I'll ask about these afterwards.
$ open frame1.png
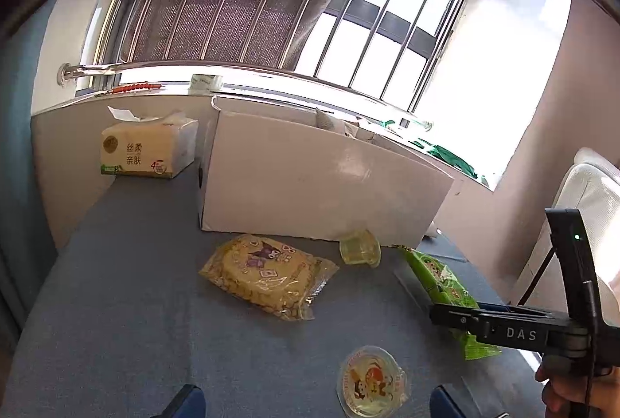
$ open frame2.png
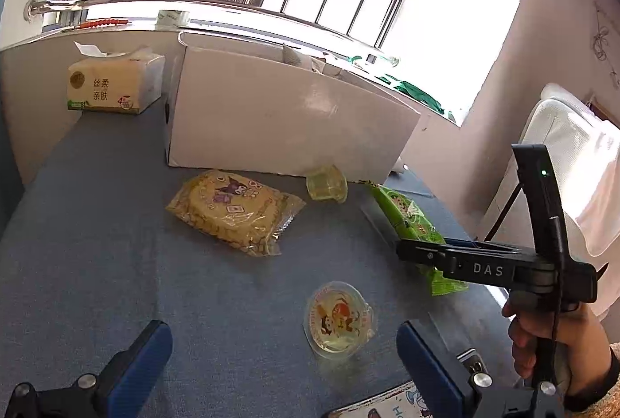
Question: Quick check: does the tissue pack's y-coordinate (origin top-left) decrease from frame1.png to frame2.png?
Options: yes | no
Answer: yes

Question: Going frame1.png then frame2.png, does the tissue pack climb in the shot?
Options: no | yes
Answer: yes

